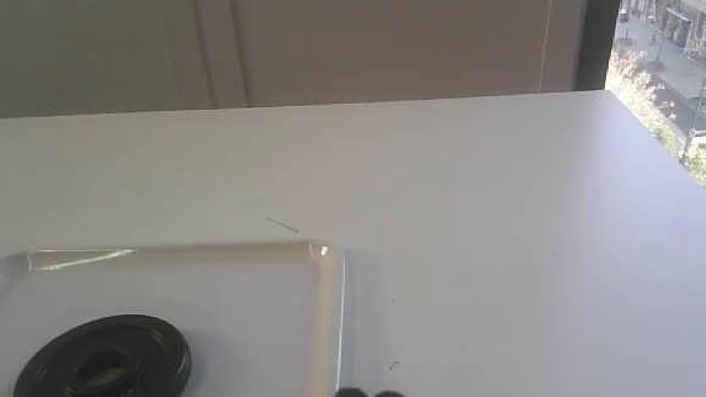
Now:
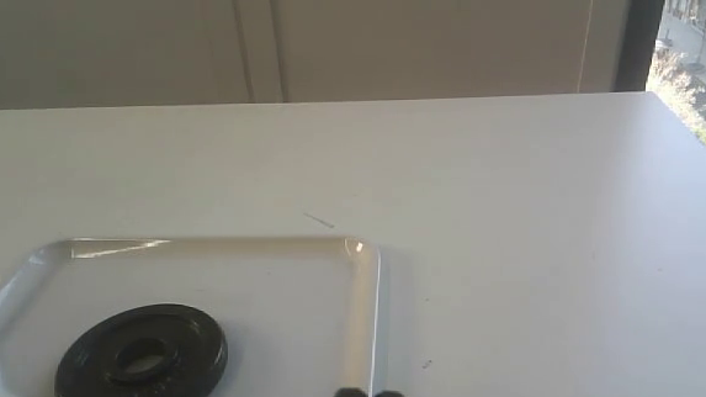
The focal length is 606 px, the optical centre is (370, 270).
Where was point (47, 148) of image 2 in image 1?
[3, 159]
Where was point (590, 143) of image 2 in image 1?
[550, 142]
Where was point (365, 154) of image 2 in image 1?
[329, 158]
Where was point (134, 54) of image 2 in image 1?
[93, 61]
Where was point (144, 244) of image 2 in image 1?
[108, 254]
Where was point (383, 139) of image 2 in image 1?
[347, 143]
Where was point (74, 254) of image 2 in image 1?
[32, 267]
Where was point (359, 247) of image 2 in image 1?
[323, 251]
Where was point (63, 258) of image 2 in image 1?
[21, 271]
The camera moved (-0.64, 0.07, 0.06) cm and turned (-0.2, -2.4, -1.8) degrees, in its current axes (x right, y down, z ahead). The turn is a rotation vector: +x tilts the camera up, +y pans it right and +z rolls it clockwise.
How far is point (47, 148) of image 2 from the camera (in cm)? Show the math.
Match in image 1: (3, 159)
Lens distortion: small
With the camera's turn undone = (3, 159) rotated by (0.2, 2.4, 1.8) degrees = (40, 149)
Parallax in x = 40 − 47 = -7 px, too small to triangulate
Estimated depth ≈ 66.2 cm
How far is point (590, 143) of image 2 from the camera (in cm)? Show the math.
Match in image 1: (550, 142)
Lens distortion: small
With the camera's turn undone = (550, 142) rotated by (0.2, 2.4, 1.8) degrees = (582, 144)
Parallax in x = 582 − 590 = -8 px, too small to triangulate
Estimated depth ≈ 61.3 cm
